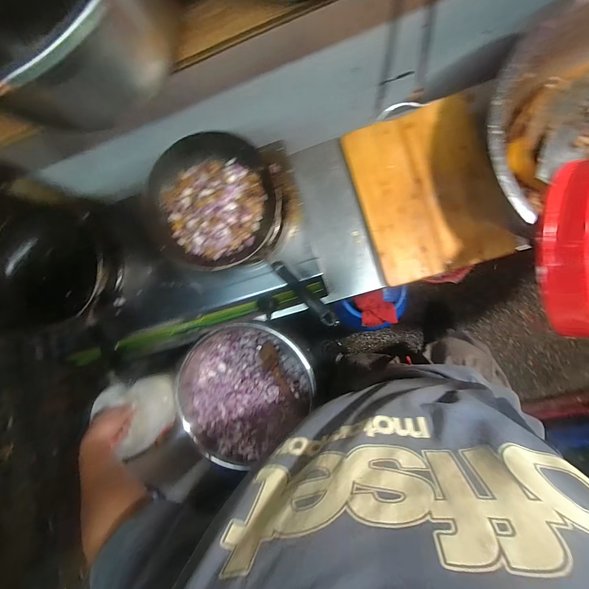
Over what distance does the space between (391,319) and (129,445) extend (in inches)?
30.48

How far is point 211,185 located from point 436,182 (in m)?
0.521

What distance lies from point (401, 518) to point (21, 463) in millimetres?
870

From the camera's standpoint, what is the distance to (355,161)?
71.1 cm

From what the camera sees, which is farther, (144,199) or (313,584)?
(144,199)

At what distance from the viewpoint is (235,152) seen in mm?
629

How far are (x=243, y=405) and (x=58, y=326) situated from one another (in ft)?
1.715

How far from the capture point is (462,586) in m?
0.185

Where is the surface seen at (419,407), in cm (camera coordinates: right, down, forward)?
(16.9, 15.4, 39.1)

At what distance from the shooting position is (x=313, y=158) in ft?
2.876

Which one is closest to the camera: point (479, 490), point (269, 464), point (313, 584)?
point (313, 584)

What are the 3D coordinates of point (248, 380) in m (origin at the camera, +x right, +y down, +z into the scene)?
(-0.133, 0.248, 0.835)

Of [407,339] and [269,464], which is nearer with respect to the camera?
[269,464]

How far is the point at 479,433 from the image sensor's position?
327 millimetres

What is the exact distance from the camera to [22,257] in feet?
2.240

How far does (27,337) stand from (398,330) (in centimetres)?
143.3

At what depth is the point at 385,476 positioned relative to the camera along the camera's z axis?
0.928 feet

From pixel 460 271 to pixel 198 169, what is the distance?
94.8 cm

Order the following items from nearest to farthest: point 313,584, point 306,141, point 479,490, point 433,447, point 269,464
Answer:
point 313,584, point 479,490, point 433,447, point 269,464, point 306,141

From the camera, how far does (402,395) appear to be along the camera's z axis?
0.429 m

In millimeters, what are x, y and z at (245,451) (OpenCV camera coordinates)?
(-125, 402, 740)

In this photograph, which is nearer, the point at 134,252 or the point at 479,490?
the point at 479,490

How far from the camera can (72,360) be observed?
0.770 metres
